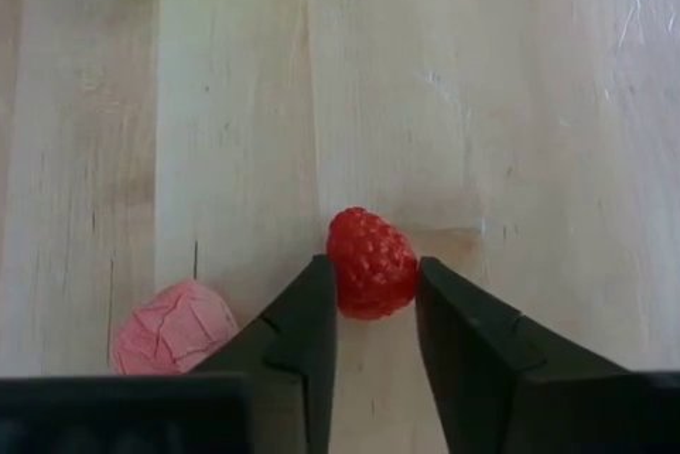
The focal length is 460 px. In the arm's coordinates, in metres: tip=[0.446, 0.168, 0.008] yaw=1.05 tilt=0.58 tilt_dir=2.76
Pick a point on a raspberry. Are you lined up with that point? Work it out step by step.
Raspberry: at (368, 249)
Spot straight below the gripper: (385, 276)
Gap right in the image ≈ -0.004 m
Gap up in the image ≈ 0.006 m
Image right, in the arm's axes = (cos(yaw), sin(yaw)) = (cos(1.05), sin(1.05)) = (0.498, 0.867)
Image up, in the arm's axes = (-sin(yaw), cos(yaw)) = (-0.867, 0.498)
Move = gap right × image right + gap up × image up = -0.004 × (0.498, 0.867) + 0.006 × (-0.867, 0.498) = (-0.007, 0.000) m
Goal = tip + move = (0.446, 0.168) + (-0.007, 0.000) = (0.439, 0.168) m
Length of the move = √((-0.007)² + 0.000²) = 0.007 m
Lined up (within 0.02 m)? 0.007 < 0.02, so yes
